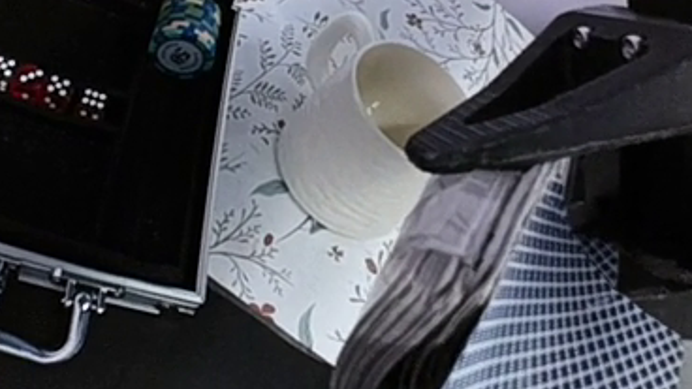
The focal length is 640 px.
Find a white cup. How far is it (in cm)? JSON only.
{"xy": [360, 145], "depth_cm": 34.3}
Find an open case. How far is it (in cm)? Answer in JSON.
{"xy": [21, 267], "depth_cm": 24.5}
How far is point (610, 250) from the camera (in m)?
0.172
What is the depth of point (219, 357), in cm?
30.3
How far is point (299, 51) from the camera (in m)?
0.463
